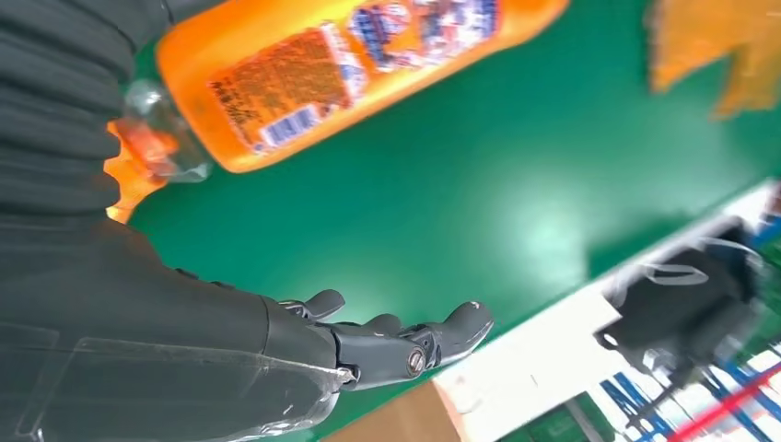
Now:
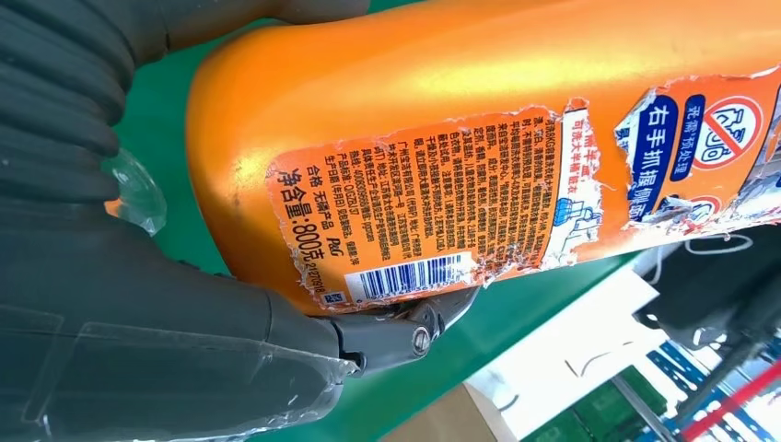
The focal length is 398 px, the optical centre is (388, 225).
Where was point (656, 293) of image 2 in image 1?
[617, 315]
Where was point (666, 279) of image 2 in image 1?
[628, 304]
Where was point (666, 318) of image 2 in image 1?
[621, 338]
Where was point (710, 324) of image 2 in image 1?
[659, 346]
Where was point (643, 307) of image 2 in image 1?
[603, 328]
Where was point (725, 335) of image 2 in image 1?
[671, 357]
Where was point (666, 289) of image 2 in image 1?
[627, 312]
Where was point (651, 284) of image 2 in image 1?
[615, 307]
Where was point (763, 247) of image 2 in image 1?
[713, 282]
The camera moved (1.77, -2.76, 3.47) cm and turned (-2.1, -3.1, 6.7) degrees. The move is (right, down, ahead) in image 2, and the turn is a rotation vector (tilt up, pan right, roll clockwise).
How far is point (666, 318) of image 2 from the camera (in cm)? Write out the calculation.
Same point in image 1: (621, 338)
Lens distortion: small
With the camera's turn undone = (621, 338) rotated by (2.1, 3.1, -6.7) degrees = (660, 296)
Shift in y = 296 - 318 = -22 px
Pixels from centre = 296 - 225 = 71 px
Depth = (focal length × move down - pixels from centre × move ahead) / shift = (398 × (-2.76) - 71 × 3.47) / (-22) = (-1098.48 - 246.37) / (-22) = -1344.85 / (-22) = 61.1 cm
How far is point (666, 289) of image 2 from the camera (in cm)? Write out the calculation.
Same point in image 1: (627, 312)
Lens distortion: small
With the camera's turn undone = (627, 312) rotated by (2.1, 3.1, -6.7) degrees = (664, 269)
Shift in y = 269 - 289 = -20 px
Pixels from centre = 269 - 225 = 44 px
Depth = (focal length × move down - pixels from centre × move ahead) / shift = (398 × (-2.76) - 44 × 3.47) / (-20) = (-1098.48 - 152.68) / (-20) = -1251.16 / (-20) = 62.6 cm
